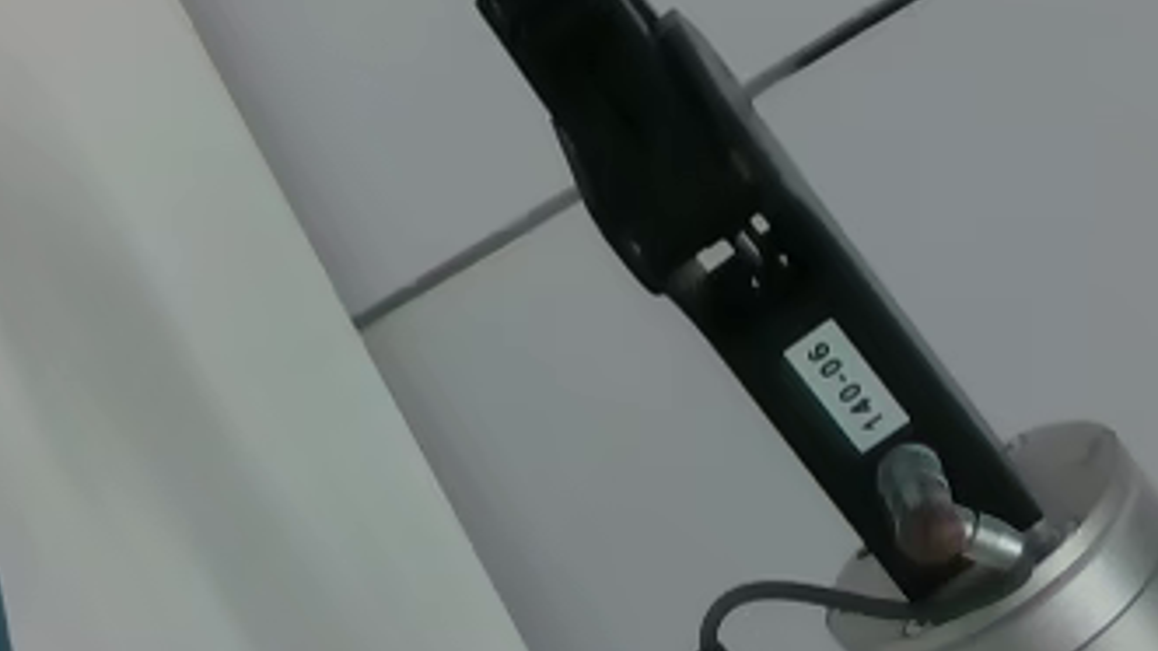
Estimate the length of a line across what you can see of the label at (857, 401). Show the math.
Actual size: about 2.3 cm
Edge pixels: (805, 336), (886, 437)
Size in the image = sqrt((886 - 805)^2 + (437 - 336)^2) = 129 px
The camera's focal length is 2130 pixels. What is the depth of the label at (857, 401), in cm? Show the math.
Depth = focal length * actual size / size in the image = 2130 * 2.3 / 129 = 38.0 cm
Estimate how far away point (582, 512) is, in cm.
68.6
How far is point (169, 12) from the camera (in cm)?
68.6
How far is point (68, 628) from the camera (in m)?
0.42
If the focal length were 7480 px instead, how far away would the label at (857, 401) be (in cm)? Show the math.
Depth = focal length * actual size / size in the image = 7480 * 2.3 / 129 = 133.4 cm
